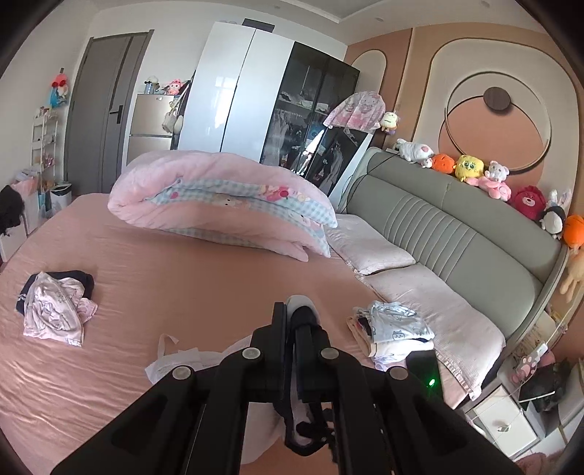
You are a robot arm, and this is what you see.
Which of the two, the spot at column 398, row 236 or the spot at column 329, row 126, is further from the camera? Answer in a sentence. Of the pair the spot at column 398, row 236 and the spot at column 329, row 126, the one farther out is the spot at column 329, row 126.
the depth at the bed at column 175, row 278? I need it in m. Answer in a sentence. The bed at column 175, row 278 appears at a camera distance of 0.6 m.
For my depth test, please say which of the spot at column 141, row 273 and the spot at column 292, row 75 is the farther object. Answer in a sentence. Out of the spot at column 141, row 273 and the spot at column 292, row 75, the one further from the camera is the spot at column 292, row 75.
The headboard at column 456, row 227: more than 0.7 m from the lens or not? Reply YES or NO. YES
